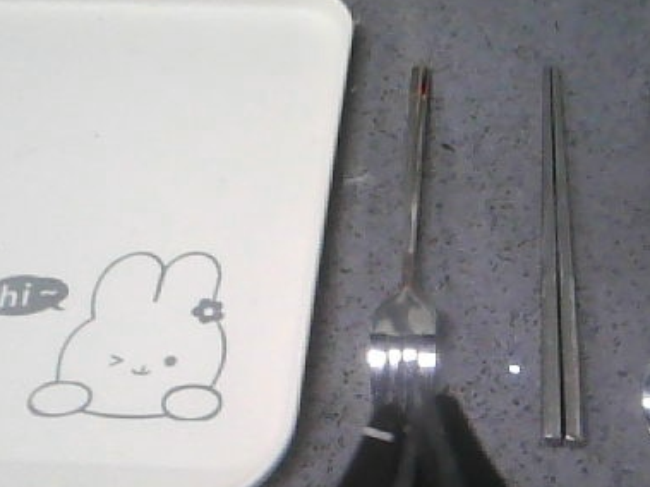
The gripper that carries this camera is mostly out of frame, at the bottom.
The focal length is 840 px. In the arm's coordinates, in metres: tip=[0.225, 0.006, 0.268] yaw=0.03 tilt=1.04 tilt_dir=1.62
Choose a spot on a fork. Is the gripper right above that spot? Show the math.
Fork: pixel (402, 355)
Where the gripper would land: below the image
Error right in the image ≈ -0.010 m
Error up in the image ≈ 0.109 m
Image right, in the arm's axes = (cos(yaw), sin(yaw)) = (cos(0.03), sin(0.03)) = (1.000, 0.030)
Image up, in the arm's axes = (-sin(yaw), cos(yaw)) = (-0.030, 1.000)
Move = error right * image right + error up * image up = -0.010 * (1.000, 0.030) + 0.109 * (-0.030, 1.000) = (-0.013, 0.109) m
Target = tip + move = (0.225, 0.006) + (-0.013, 0.109) = (0.212, 0.115) m
Distance to move = sqrt((-0.013)^2 + 0.109^2) = 0.110 m
Lined up (within 0.02 m)? 0.110 >= 0.02, so no
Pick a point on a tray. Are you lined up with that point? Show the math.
Tray: pixel (96, 155)
Where the gripper would land: below the image
Error right in the image ≈ -0.142 m
Error up in the image ≈ 0.210 m
Image right, in the arm's axes = (cos(yaw), sin(yaw)) = (cos(0.03), sin(0.03)) = (1.000, 0.030)
Image up, in the arm's axes = (-sin(yaw), cos(yaw)) = (-0.030, 1.000)
Move = error right * image right + error up * image up = -0.142 * (1.000, 0.030) + 0.210 * (-0.030, 1.000) = (-0.148, 0.206) m
Target = tip + move = (0.225, 0.006) + (-0.148, 0.206) = (0.077, 0.212) m
Distance to move = sqrt((-0.148)^2 + 0.206^2) = 0.254 m
Lined up (within 0.02 m)? 0.254 >= 0.02, so no
